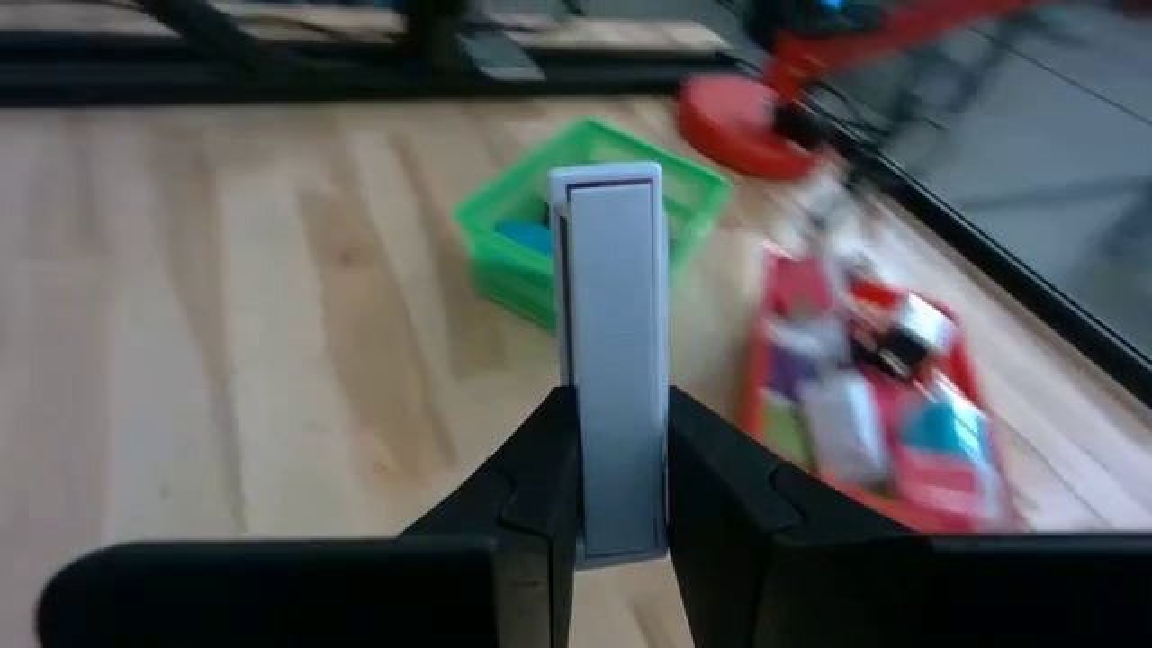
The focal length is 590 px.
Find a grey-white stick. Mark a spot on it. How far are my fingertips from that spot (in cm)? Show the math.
Where the fingertips would meet: pixel (632, 423), depth: about 10.9 cm
Grey-white stick: pixel (607, 362), depth: about 8.9 cm
Forward = object depth - fingertip depth = 8.9 - 10.9 = -2.0 cm
Right of the fingertips: about -0.6 cm
Down from the fingertips: about -1.3 cm
Total distance = sqrt(forward^2 + right^2 + down^2) = sqrt((-2.0)^2 + (-0.6)^2 + (-1.3)^2) = 2.5 cm
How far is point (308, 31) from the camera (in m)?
0.491
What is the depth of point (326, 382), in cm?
28.1
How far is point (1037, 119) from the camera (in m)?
2.838
